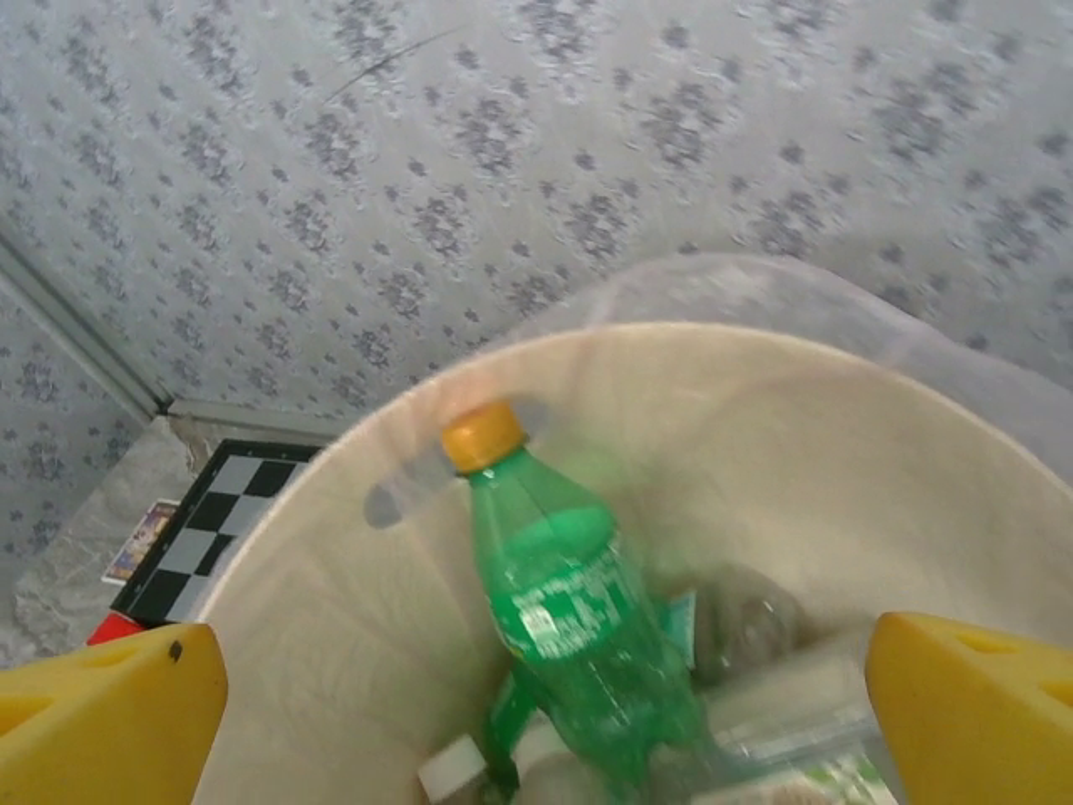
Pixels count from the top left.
> To reach the bottle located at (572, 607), does the bin located at (777, 453) need to go left or right, judging by the image?
A) right B) left
B
> Which way does the bin located at (777, 453) have to go in the picture to reach the bottle? Up or down?
A) down B) up
A
> width of the bottle more than 100 mm?
A) Yes B) No
B
